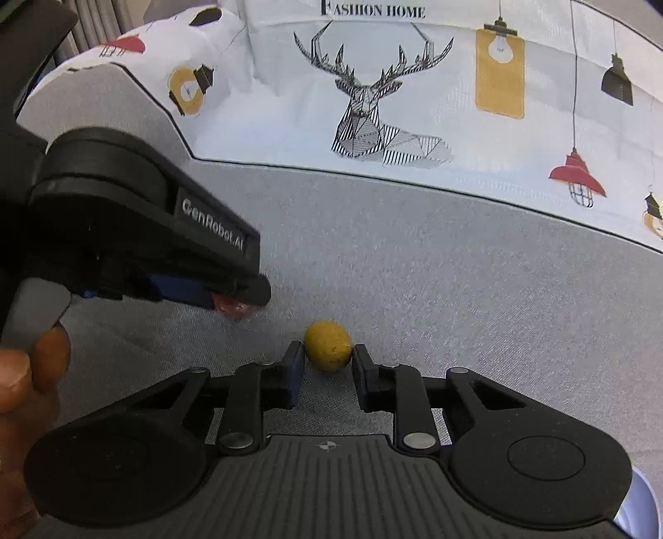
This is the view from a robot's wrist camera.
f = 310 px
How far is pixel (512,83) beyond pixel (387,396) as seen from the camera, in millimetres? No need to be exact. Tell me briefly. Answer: By about 155 mm.
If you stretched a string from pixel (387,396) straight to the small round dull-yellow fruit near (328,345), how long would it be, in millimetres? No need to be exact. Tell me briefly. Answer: Just about 53 mm.
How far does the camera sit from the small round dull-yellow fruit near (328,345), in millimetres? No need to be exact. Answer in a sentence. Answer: The camera is 147 mm from the small round dull-yellow fruit near (328,345).
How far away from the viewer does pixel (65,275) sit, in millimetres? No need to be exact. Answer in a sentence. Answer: Its depth is about 79 mm.
